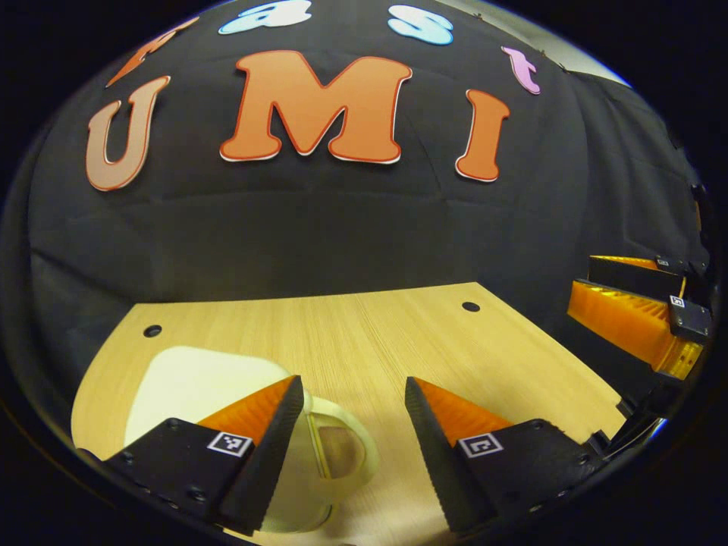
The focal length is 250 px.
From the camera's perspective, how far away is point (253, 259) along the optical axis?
52.5 cm

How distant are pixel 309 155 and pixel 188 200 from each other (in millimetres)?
277

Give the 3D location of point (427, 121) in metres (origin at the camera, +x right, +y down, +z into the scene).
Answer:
(0.150, -0.397, 0.446)

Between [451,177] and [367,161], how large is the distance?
23.2 cm

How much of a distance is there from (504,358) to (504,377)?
6.5cm

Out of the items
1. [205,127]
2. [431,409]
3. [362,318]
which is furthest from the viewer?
[362,318]

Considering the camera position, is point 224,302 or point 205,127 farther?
point 224,302

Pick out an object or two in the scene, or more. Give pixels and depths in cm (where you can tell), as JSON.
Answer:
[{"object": "pale yellow suitcase", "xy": [197, 383]}, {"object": "desk", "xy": [402, 334], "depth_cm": 53.3}]

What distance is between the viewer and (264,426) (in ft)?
0.258

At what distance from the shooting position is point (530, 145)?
21.38 inches

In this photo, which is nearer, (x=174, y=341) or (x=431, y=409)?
(x=431, y=409)

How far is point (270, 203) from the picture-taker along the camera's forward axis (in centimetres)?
45.6

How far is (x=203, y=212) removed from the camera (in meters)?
0.422

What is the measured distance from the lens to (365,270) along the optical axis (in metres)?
0.631

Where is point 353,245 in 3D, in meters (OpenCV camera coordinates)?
(-0.026, -0.075, 0.578)

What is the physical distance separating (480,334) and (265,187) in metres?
0.617

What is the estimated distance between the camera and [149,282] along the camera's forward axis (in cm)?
46.3

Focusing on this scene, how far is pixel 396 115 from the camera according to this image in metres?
0.419
